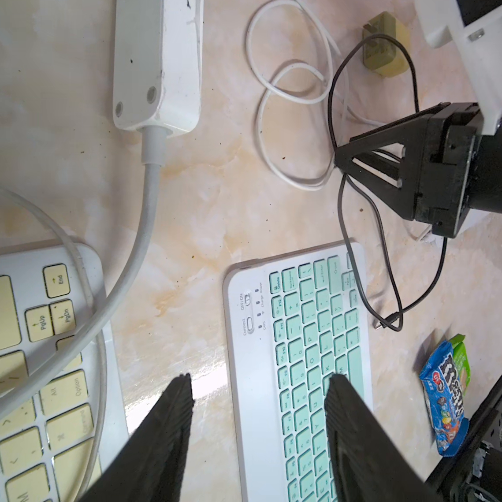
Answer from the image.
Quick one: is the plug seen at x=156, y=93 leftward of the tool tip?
yes
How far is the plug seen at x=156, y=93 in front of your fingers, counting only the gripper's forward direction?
8.1 centimeters from the fingertips.
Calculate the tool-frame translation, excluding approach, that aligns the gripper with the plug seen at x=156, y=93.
You'd move 4.4 centimeters left and 7.8 centimeters up.
